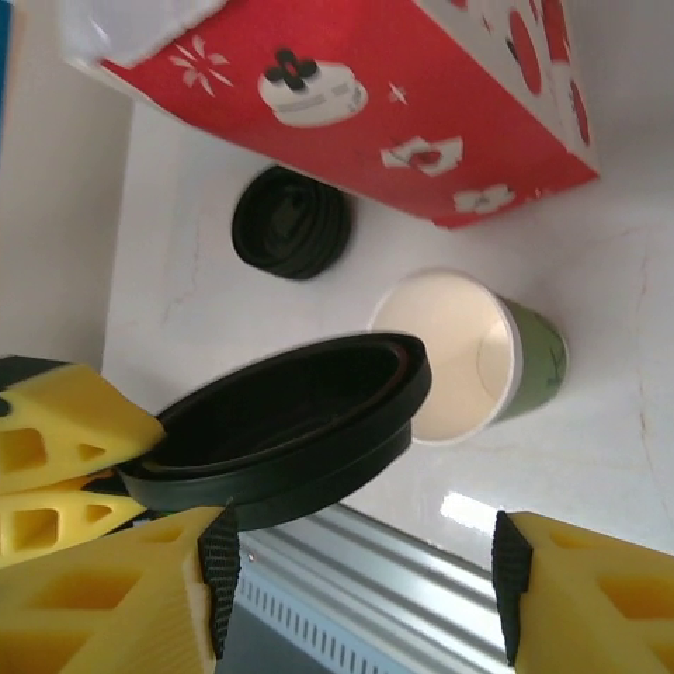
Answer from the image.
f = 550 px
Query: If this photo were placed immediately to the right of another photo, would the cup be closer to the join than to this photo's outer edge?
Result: No.
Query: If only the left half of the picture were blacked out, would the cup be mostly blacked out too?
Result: No.
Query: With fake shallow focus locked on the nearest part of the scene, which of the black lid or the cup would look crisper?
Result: The black lid.
